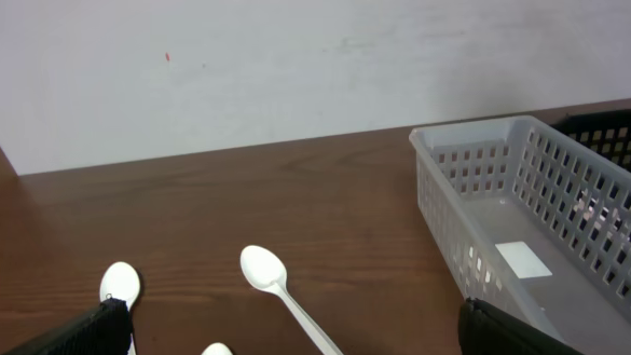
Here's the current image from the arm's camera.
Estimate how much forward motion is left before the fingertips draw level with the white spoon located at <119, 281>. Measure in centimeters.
20.4 centimeters
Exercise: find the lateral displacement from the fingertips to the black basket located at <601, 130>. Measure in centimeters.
right by 31.2 centimeters
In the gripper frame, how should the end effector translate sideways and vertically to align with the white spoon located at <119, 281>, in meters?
left by 0.171 meters / down by 0.159 meters
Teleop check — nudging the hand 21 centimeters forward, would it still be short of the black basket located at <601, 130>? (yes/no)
yes
